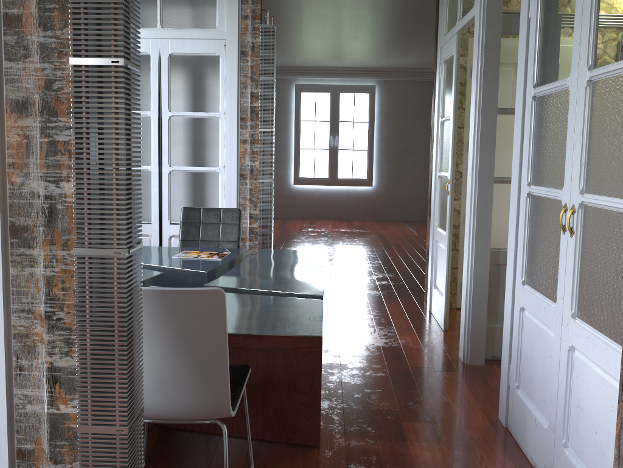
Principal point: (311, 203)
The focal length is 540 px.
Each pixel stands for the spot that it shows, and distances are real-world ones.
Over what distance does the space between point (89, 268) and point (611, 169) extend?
158cm

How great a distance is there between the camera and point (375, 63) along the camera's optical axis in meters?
10.0

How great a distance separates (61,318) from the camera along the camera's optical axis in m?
1.19

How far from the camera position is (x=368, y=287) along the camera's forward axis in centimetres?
533

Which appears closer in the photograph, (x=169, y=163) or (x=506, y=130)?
(x=506, y=130)

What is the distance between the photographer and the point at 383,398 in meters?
2.91

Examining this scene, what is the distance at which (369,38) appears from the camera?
25.8ft

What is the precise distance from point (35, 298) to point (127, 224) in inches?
10.5

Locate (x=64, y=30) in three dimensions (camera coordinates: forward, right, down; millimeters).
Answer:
(1131, -518, -364)

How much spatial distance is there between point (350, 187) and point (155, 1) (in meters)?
6.78

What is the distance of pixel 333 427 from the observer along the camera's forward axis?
2591 mm

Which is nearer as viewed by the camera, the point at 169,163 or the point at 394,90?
the point at 169,163

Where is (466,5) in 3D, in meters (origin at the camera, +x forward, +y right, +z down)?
(3.63, 1.05, -1.34)

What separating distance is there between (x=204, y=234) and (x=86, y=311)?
8.48 ft

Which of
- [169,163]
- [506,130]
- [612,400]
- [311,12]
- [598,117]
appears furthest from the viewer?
[311,12]

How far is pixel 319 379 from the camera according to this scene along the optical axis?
2377 millimetres

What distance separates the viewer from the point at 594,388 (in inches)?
71.2

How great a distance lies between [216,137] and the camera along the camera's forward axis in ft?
15.2

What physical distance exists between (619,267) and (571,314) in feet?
1.15

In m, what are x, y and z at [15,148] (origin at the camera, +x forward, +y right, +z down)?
(1.16, -0.64, -0.12)

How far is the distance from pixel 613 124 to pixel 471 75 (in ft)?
9.41

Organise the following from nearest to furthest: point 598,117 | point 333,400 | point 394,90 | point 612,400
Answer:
point 612,400 → point 598,117 → point 333,400 → point 394,90

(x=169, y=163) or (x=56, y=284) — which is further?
(x=169, y=163)
